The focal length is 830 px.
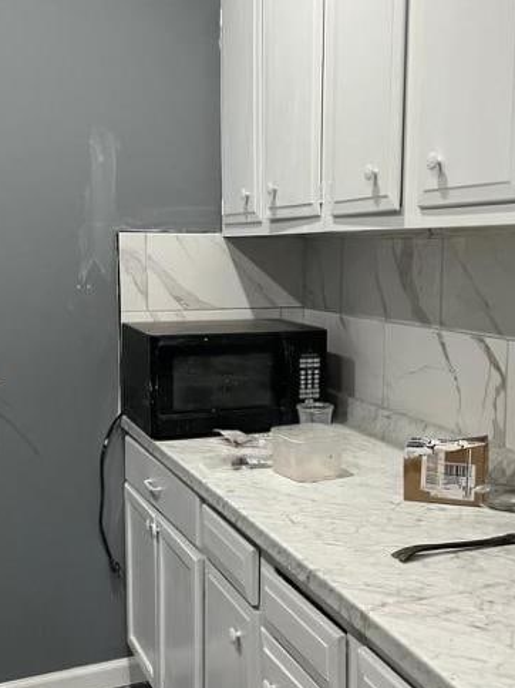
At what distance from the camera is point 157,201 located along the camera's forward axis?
267cm

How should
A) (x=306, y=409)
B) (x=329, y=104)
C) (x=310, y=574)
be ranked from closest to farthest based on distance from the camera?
(x=310, y=574), (x=329, y=104), (x=306, y=409)

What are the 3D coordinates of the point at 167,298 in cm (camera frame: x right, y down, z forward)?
(-29, -15, 272)

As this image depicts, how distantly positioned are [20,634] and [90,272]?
1162mm

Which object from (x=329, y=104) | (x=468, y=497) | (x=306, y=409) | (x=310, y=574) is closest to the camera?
(x=310, y=574)

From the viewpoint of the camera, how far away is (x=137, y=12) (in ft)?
8.56

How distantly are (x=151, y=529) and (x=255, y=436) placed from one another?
41 cm

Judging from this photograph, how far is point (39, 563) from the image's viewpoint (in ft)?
8.73

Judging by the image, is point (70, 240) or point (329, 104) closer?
point (329, 104)

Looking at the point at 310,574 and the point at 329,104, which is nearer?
the point at 310,574

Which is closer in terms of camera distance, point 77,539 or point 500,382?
point 500,382

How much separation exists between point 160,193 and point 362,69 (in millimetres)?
1016

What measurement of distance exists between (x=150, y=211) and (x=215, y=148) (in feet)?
1.00

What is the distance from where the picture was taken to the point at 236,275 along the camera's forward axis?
110 inches

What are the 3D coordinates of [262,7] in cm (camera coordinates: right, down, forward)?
(1, -95, 234)

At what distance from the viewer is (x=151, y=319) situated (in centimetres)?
270

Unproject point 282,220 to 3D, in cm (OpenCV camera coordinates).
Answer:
(7, -34, 230)

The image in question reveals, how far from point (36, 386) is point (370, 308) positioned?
106cm

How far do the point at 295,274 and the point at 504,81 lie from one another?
1.53 meters

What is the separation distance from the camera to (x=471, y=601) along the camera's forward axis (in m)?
1.24

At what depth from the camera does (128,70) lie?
261cm

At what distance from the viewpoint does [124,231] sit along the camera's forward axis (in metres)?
2.64

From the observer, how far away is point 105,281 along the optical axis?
2.65 metres
